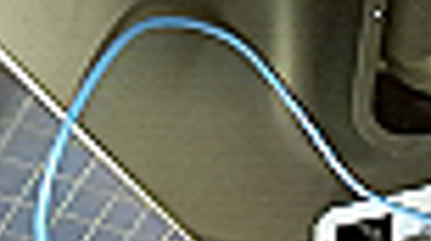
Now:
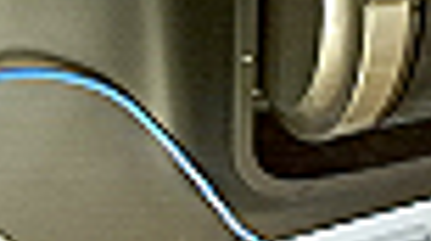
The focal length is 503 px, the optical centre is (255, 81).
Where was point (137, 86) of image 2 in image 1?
[262, 39]
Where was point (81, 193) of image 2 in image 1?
[204, 141]
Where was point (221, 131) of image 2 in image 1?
[340, 85]
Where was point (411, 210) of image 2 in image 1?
out of view
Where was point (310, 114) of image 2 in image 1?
out of view
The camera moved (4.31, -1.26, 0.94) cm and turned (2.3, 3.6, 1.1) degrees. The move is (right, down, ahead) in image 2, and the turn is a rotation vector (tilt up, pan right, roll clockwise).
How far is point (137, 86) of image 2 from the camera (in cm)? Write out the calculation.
In image 1: (262, 39)
Lens distortion: small
With the camera's turn undone = (262, 39) rotated by (-2.3, -3.6, -1.1) degrees = (230, 59)
Shift in x = 230 − 137 = 93 px
Pixels from centre = 230 − 255 = -25 px
Depth = (focal length × move right − pixels from centre × move ahead) ÷ shift = (503 × 4.31 − (-25) × 0.94) ÷ 93 = (2167.93 − (-23.5)) ÷ 93 = 2191.43 ÷ 93 = 23.6 cm
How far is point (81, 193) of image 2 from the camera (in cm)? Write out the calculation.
In image 1: (204, 141)
Lens distortion: small
With the camera's turn undone = (204, 141) rotated by (-2.3, -3.6, -1.1) degrees = (173, 163)
Shift in x = 173 − 81 = 92 px
Pixels from centre = 173 − 255 = -82 px
Depth = (focal length × move right − pixels from centre × move ahead) ÷ shift = (503 × 4.31 − (-82) × 0.94) ÷ 92 = (2167.93 − (-77.08)) ÷ 92 = 2245.01 ÷ 92 = 24.4 cm
